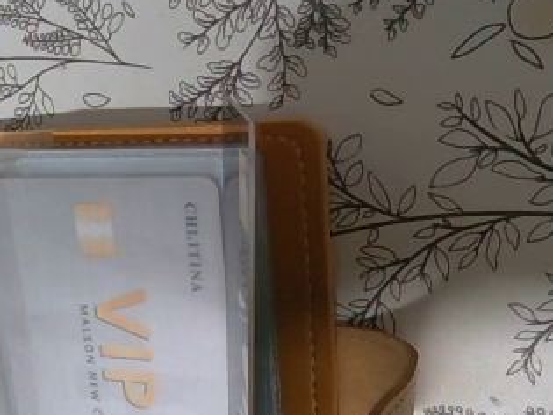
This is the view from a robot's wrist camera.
> Give me the range from the camera to the spot at pixel (x=197, y=30). Answer in cm.
13.3
> the spot at pixel (x=211, y=405) further than 9 cm from cam
Reply YES or NO.
YES
> What depth would a depth sensor at the camera report for the spot at pixel (x=190, y=245), in cm?
13.1
> Would you say the spot at pixel (x=272, y=189) lies more than 9.5 cm from where the camera is? Reply YES or NO.
YES
> In the actual world, the spot at pixel (x=313, y=88) is how far from the spot at pixel (x=272, y=189), in cm?
2.0
> Compute the depth of the spot at pixel (x=313, y=88) in camera coordinates. Answer in cm.
12.8
> Estimate the distance between the camera and the spot at pixel (x=446, y=317). Answer in cm.
12.9
> Between the spot at pixel (x=446, y=317) and the spot at pixel (x=190, y=245), how far is it, in cm?
5.0
